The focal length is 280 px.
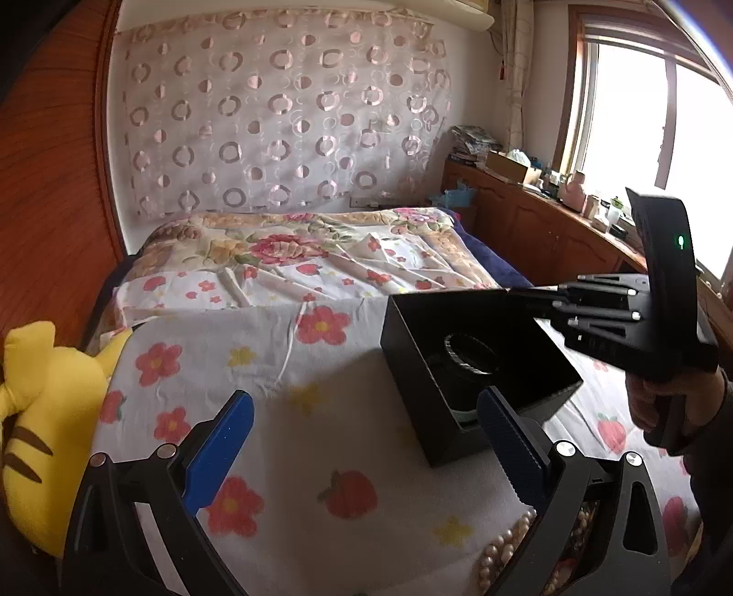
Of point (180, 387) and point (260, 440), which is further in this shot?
point (180, 387)

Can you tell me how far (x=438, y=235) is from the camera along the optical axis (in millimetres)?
1146

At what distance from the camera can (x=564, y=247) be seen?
117.7 cm

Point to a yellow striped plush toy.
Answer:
[41, 413]

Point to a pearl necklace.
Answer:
(504, 550)

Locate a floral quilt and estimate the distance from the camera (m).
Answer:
(298, 257), 0.919 m

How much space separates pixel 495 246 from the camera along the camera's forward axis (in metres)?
1.661

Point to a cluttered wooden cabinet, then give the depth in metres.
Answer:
[549,220], 1.234 metres

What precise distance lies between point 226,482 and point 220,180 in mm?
1909

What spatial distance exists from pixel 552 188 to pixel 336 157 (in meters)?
1.469

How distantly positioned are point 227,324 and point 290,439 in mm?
142

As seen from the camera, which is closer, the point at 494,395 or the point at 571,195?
the point at 494,395

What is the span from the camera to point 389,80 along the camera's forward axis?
1.422 meters

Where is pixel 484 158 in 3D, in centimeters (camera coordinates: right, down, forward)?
(83.3, -107.5, 164.7)

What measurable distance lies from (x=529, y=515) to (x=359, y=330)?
0.226 metres

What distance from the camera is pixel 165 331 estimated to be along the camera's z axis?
0.242m

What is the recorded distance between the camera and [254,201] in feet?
5.632

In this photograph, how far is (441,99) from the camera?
5.201ft

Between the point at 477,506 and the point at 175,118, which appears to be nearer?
the point at 477,506

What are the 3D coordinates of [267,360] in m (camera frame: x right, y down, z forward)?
(-0.086, 0.043, 0.234)

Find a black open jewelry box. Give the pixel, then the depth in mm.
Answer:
(477, 362), 237 mm

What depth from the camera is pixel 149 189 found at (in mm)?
1345
